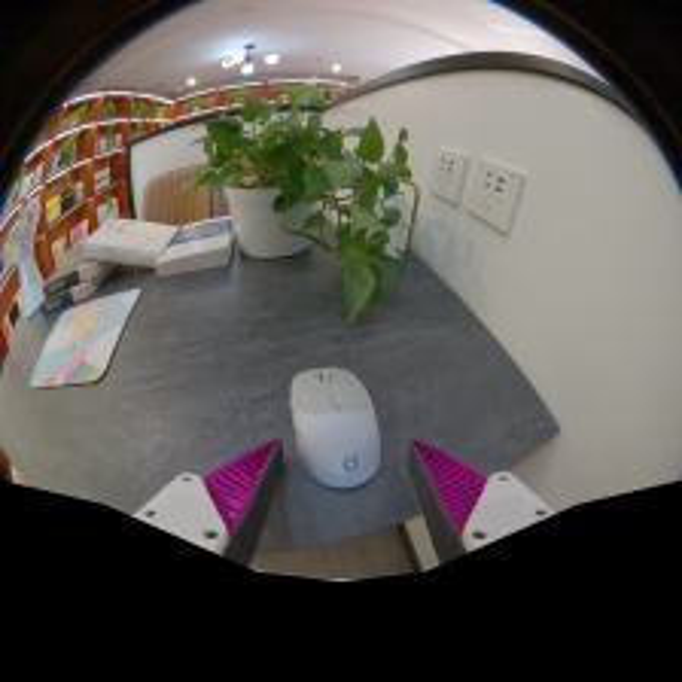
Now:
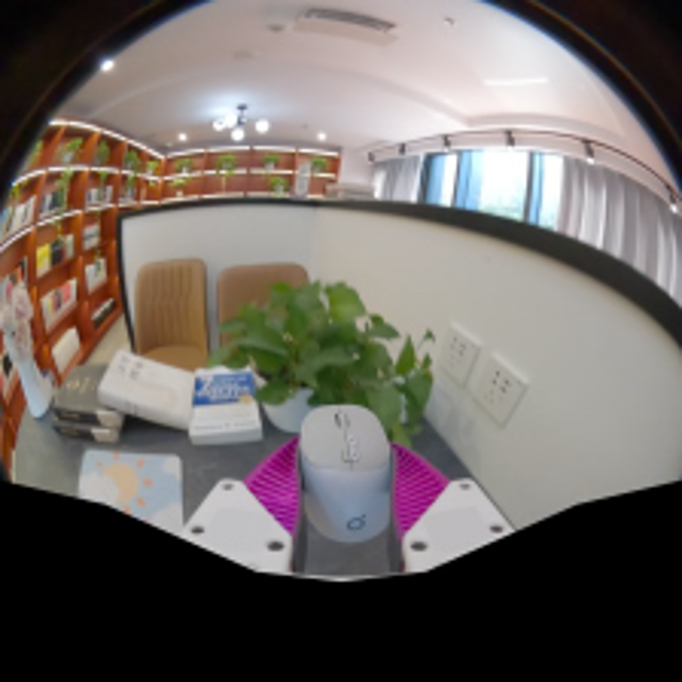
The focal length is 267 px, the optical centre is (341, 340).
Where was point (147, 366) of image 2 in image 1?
[134, 224]
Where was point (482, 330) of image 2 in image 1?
[468, 142]
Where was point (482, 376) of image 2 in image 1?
[474, 184]
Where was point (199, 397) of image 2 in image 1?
[176, 240]
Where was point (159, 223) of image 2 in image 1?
[167, 141]
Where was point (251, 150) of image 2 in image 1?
[264, 85]
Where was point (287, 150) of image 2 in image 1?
[301, 81]
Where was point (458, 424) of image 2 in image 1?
[456, 253]
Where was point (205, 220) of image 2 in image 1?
hidden
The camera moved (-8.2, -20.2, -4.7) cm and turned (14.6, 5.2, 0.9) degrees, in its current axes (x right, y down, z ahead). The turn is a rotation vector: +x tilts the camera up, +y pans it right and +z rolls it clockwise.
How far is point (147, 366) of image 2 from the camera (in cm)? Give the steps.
Same point in image 1: (134, 224)
Lens distortion: too large to triangulate
Depth by eye ≈ 46.0 cm
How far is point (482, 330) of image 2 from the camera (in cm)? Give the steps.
Same point in image 1: (468, 142)
Lens distortion: too large to triangulate
Depth by eye ≈ 40.9 cm
